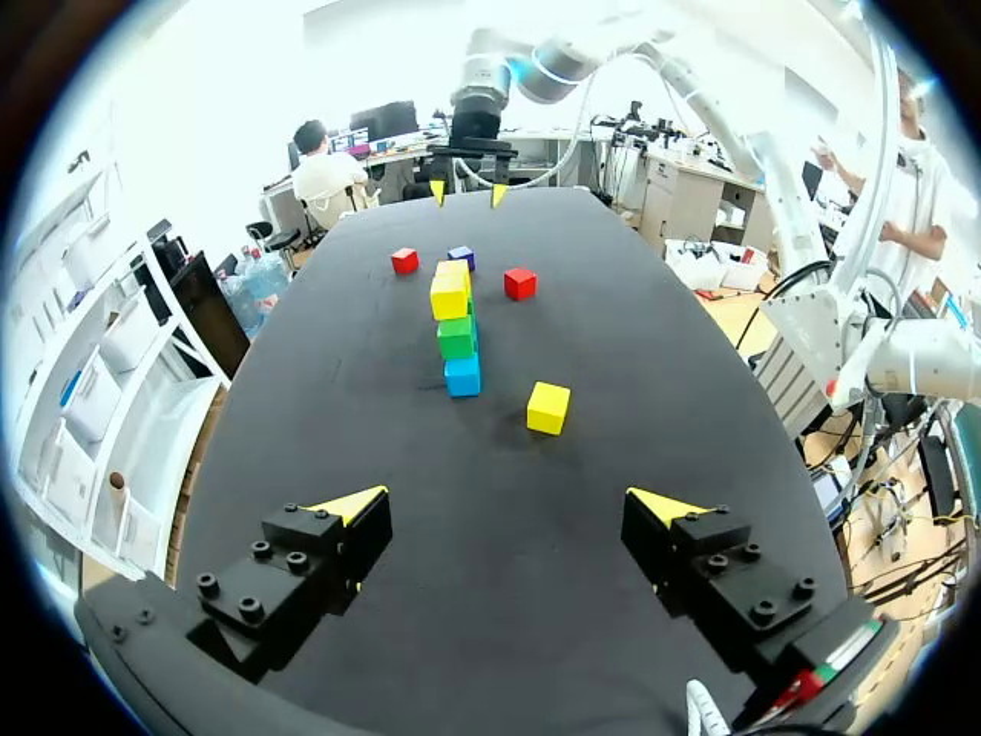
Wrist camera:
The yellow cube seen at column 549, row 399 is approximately 3 cm in width.
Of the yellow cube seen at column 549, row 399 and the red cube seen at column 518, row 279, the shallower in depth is the yellow cube.
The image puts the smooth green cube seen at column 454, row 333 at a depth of 29 cm.
